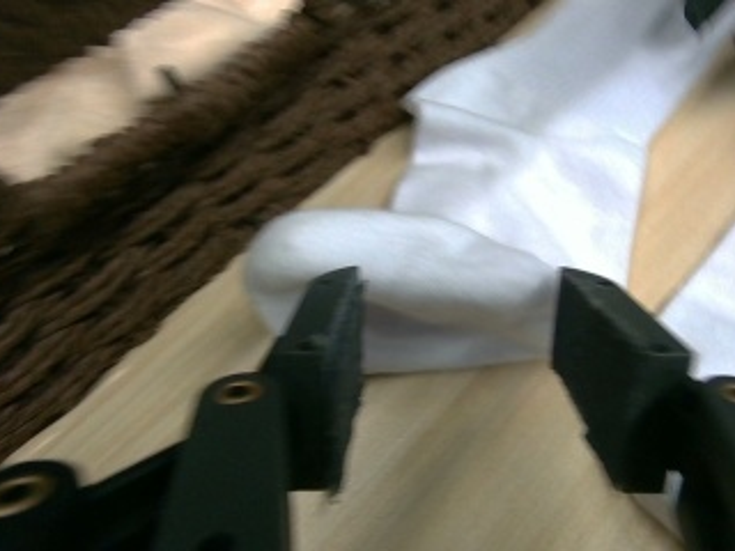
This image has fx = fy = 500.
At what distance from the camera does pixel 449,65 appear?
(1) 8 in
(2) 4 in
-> 1
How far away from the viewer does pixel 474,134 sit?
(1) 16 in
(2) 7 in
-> 2
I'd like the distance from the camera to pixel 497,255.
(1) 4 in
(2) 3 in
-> 1
